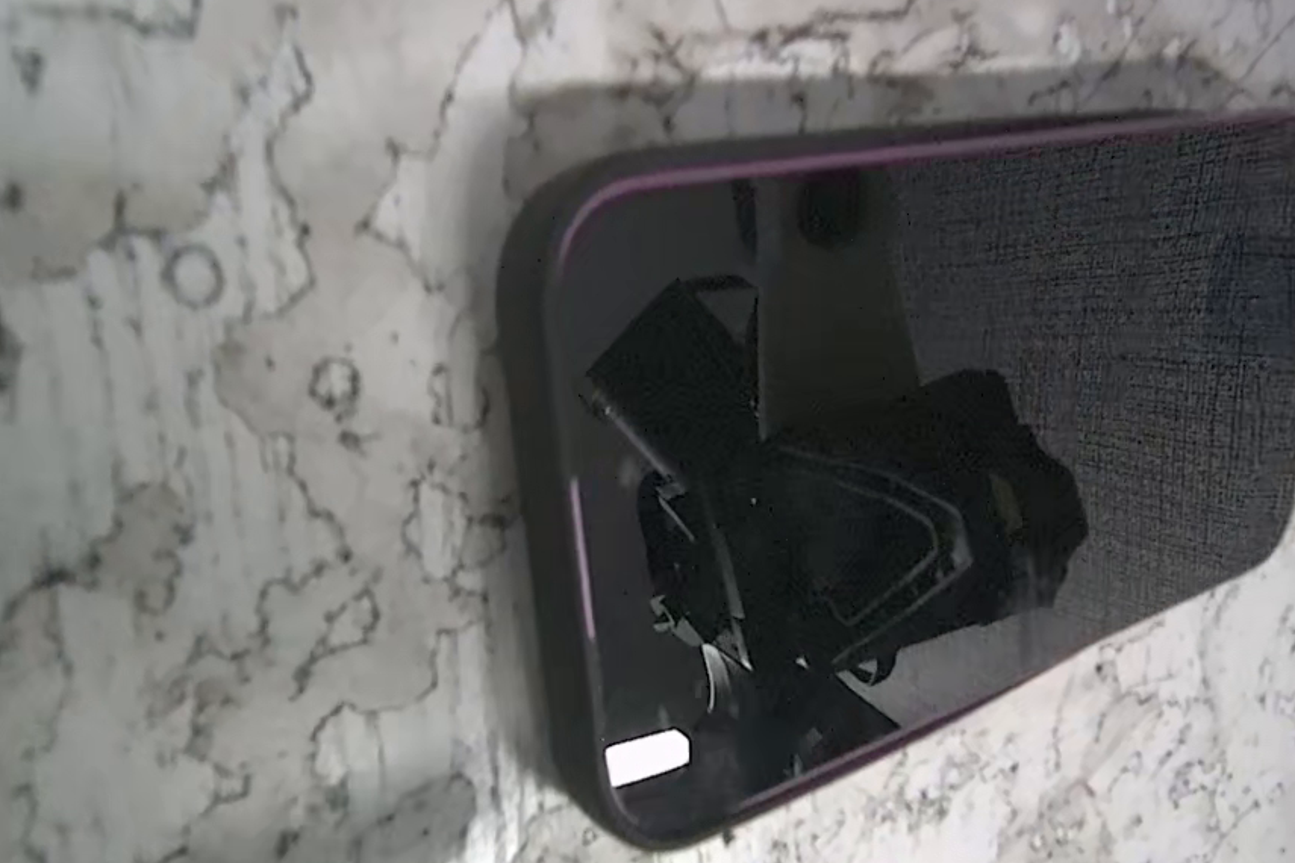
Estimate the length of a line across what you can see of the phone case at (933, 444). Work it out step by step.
Real size: about 7.5 cm
Endpoints: (894, 128), (967, 714)
Size in pixels = sqrt((967 - 894)^2 + (714 - 128)^2) = 591 px
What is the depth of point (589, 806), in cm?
11.8
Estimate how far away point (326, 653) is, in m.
0.107
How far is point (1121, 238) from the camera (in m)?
0.146
